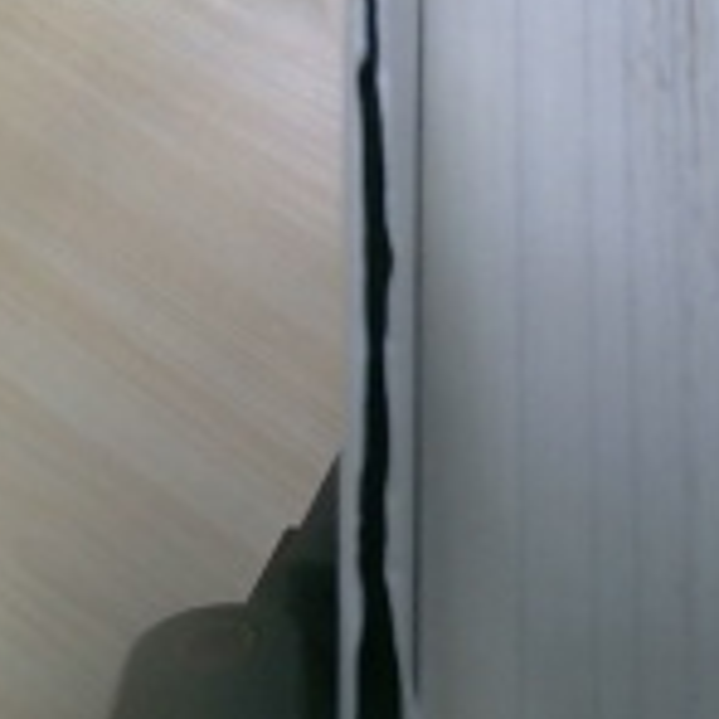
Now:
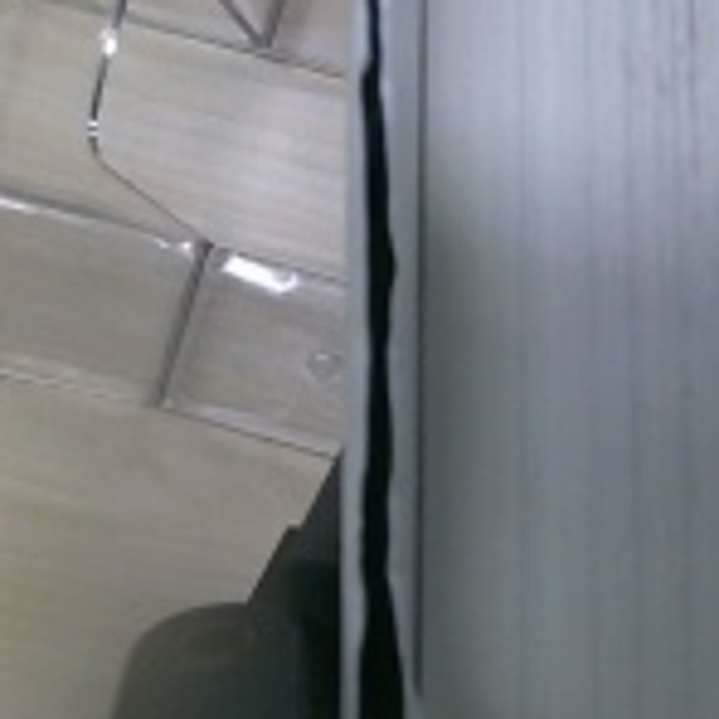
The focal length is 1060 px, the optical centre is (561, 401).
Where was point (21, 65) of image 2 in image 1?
out of view
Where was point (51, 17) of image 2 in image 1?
out of view
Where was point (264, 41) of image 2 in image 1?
out of view
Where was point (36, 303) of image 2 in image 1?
out of view
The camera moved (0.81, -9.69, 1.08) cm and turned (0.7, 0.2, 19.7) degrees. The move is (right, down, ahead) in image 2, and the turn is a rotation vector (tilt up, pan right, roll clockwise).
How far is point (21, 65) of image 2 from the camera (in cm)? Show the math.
Match in image 1: out of view, so can't triangulate
Estimated depth: about 29.2 cm
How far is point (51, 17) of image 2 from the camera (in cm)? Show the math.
Match in image 1: out of view, so can't triangulate
Estimated depth: about 29.3 cm
